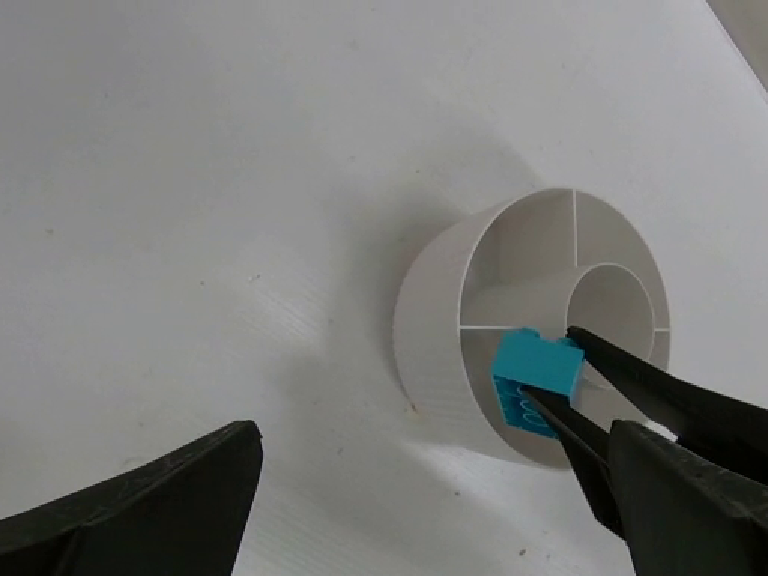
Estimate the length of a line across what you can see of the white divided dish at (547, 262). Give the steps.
Real size ≈ 15.6 cm
Edges: (433, 419), (628, 224)
Size in the image = sqrt((628 - 433)^2 + (419 - 224)^2) = 276 px
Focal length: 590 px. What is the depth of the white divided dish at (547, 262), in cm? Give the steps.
Distance = focal length * real size / size in the image = 590 * 15.6 / 276 = 33.3 cm
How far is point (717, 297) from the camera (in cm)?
52.5
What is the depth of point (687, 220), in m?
0.504
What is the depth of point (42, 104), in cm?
26.4
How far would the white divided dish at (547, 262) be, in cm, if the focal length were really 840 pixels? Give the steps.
Distance = focal length * real size / size in the image = 840 * 15.6 / 276 = 47.5 cm
